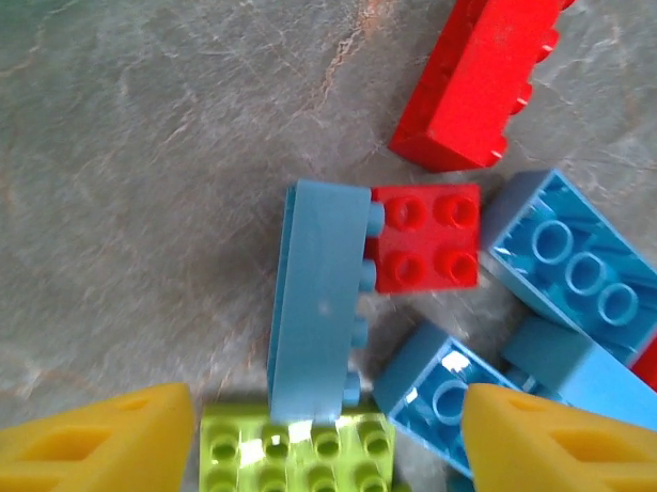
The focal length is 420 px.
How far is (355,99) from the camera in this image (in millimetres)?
134

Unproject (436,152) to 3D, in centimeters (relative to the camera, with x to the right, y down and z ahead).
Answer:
(3.0, -2.6, 11.7)

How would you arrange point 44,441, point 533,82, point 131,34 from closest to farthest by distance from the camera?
1. point 44,441
2. point 131,34
3. point 533,82

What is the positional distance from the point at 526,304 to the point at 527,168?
0.05 meters

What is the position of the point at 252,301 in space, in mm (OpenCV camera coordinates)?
(-25, 18, 136)

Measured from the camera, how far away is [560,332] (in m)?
0.14

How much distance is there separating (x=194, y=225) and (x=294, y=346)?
5.1 centimetres

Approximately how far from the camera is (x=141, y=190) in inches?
4.97

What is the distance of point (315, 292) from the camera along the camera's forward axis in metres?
0.11

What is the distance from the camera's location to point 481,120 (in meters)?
0.11

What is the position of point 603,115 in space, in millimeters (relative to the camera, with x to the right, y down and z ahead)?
(97, -46, 149)

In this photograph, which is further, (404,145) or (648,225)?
(648,225)

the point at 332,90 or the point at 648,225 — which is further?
the point at 648,225

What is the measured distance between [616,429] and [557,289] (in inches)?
2.88

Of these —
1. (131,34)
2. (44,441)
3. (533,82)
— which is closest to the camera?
(44,441)

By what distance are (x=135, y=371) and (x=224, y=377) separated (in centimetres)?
2.8

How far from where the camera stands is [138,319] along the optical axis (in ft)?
0.43

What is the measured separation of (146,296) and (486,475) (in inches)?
4.12

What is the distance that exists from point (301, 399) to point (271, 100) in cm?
8.8

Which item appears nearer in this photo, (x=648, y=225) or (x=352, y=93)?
(x=352, y=93)

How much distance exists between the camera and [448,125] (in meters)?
0.11

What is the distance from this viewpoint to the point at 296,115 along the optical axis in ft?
0.43

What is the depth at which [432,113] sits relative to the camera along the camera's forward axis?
0.11 metres
